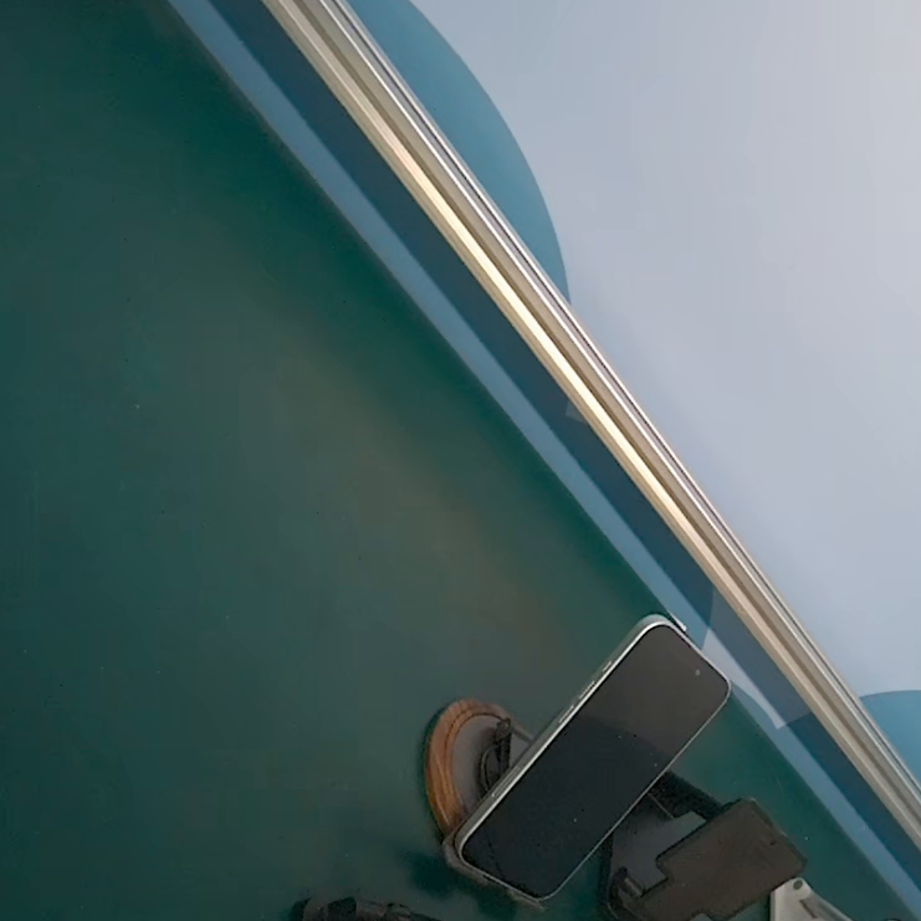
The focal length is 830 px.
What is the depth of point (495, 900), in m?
0.410
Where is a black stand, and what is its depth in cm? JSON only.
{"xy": [676, 874], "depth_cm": 46.3}
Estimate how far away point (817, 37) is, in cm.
46.1
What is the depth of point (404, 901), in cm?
36.9
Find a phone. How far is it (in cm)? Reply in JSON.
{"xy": [586, 771], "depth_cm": 39.2}
